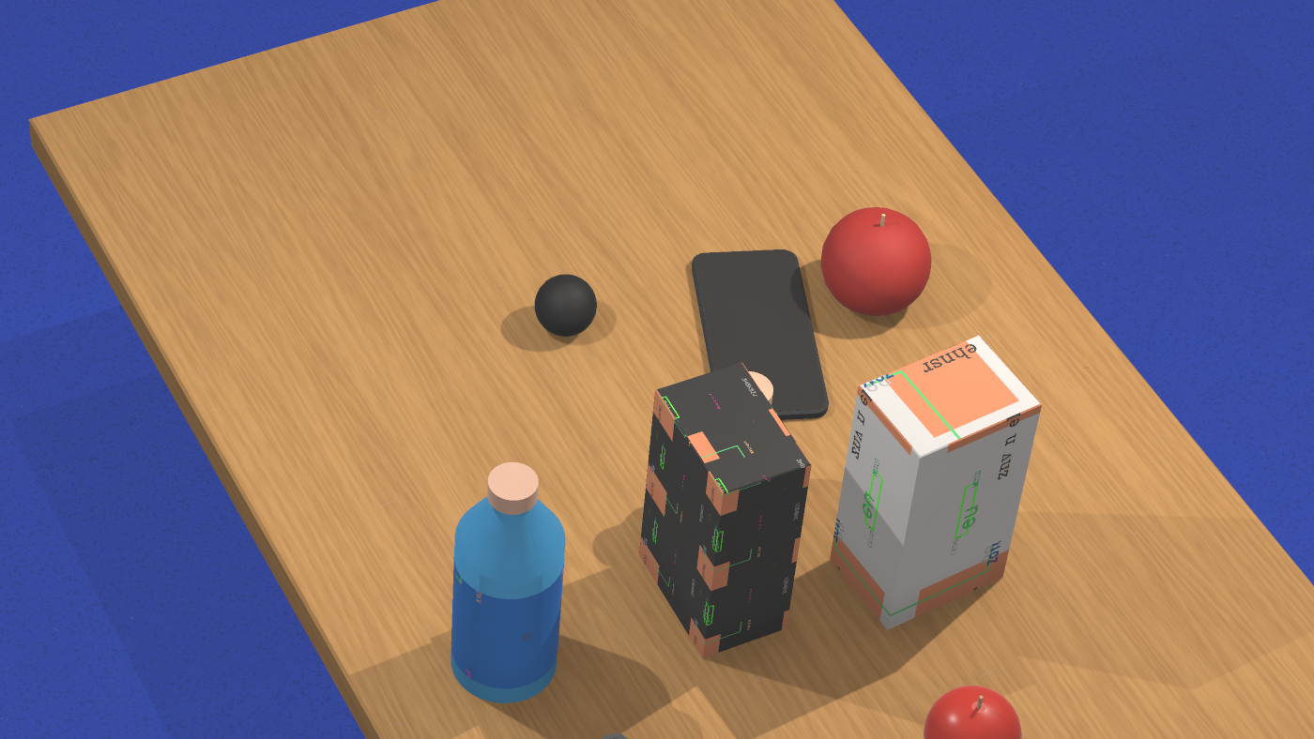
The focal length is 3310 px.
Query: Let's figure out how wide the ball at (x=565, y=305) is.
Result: 0.04 meters
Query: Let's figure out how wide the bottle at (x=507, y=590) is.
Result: 0.07 meters
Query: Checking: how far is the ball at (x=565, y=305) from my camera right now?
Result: 2.25 meters
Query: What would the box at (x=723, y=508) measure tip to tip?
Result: 0.19 meters
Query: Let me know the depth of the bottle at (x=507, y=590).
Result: 1.98 meters
